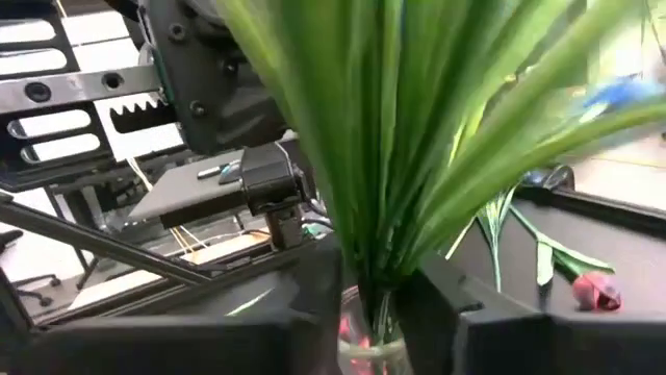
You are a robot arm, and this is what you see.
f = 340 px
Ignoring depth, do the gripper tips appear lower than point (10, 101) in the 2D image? Yes.
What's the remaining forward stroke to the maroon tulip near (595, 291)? 13.6 centimeters.
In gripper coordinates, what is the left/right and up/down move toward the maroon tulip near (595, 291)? Right 20.3 centimeters and down 12.3 centimeters.
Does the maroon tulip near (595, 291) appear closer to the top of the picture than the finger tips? No.
